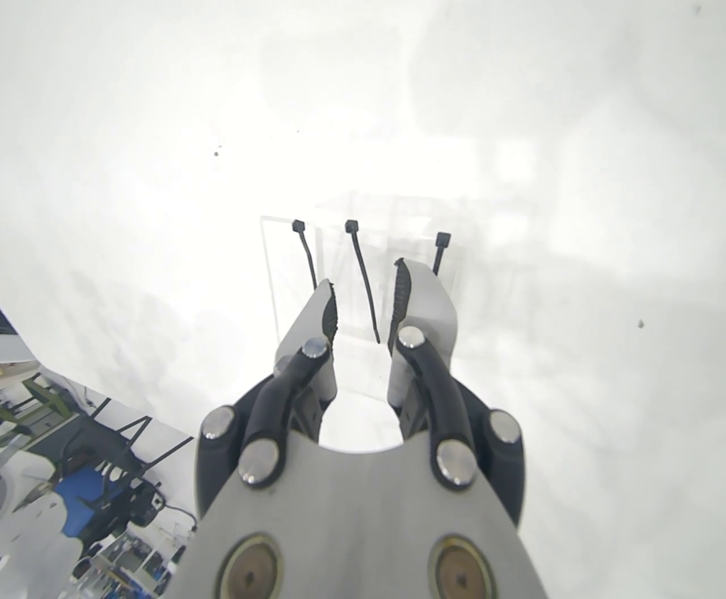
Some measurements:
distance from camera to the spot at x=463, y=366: 16.2 cm.
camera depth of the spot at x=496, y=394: 16.3 cm.
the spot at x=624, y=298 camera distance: 11.9 cm.
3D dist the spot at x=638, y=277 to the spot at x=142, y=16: 28.2 cm.
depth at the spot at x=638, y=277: 11.4 cm.
